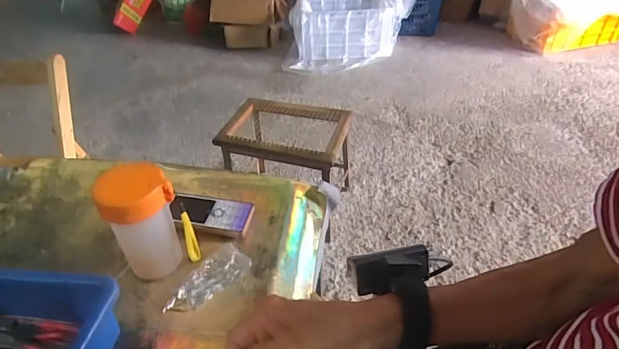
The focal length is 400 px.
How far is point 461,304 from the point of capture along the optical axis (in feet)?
1.05

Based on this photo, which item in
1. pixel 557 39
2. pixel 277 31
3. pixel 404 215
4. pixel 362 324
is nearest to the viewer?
pixel 362 324

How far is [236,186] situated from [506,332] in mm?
393

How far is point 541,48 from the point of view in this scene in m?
2.12

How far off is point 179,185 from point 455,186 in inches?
41.18

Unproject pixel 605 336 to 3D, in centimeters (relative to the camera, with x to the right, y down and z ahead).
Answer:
(18.1, 9.9, 25.4)

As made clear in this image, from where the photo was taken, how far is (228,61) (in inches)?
88.53

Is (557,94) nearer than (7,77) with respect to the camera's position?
No

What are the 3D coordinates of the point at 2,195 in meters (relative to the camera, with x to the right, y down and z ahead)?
(-0.455, 0.031, 0.586)

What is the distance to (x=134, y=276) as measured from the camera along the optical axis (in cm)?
47.7

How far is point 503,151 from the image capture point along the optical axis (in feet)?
4.99

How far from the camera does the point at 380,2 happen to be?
7.216ft

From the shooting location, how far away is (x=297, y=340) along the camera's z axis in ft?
0.92

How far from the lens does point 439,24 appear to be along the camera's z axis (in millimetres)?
2462

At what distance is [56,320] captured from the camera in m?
0.42

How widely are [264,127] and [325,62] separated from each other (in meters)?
0.67

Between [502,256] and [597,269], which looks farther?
[502,256]

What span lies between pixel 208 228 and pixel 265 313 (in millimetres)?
233

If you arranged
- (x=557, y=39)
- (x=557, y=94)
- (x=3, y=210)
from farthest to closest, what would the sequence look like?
(x=557, y=39), (x=557, y=94), (x=3, y=210)

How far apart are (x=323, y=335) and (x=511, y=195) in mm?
1240

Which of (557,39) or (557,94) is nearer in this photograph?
(557,94)

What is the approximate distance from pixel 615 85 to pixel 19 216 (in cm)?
222.8

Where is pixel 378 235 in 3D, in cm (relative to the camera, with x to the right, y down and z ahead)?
(20.8, 18.2, 122.1)
